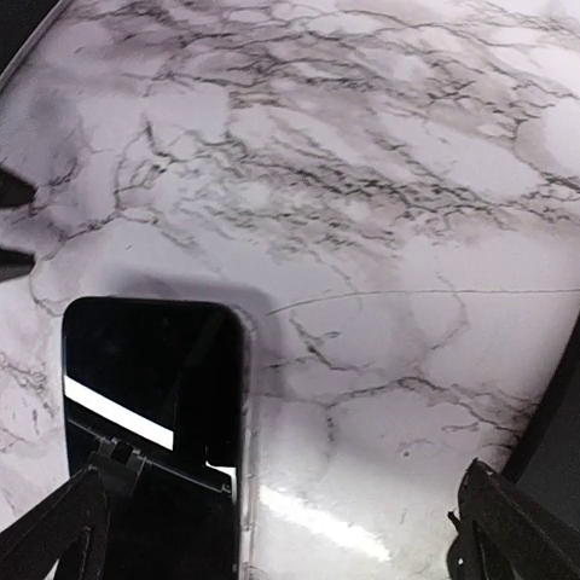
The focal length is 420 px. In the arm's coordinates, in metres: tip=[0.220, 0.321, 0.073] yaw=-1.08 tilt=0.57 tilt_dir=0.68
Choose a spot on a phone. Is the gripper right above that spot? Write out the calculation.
Phone: at (152, 367)
Going straight down, the gripper lands at: (300, 436)
Error right in the image ≈ -0.051 m
Error up in the image ≈ 0.027 m
Image right, in the arm's axes = (cos(yaw), sin(yaw)) = (cos(-1.08), sin(-1.08)) = (0.471, -0.882)
Image up, in the arm's axes = (-sin(yaw), cos(yaw)) = (0.882, 0.471)
Move = error right × image right + error up × image up = -0.051 × (0.471, -0.882) + 0.027 × (0.882, 0.471) = (0.000, 0.058) m
Goal = tip + move = (0.220, 0.321) + (0.000, 0.058) = (0.220, 0.379) m
Length of the move = √(0.000² + 0.058²) = 0.058 m
Lined up (within 0.02 m)? 0.058 ≥ 0.02, so no
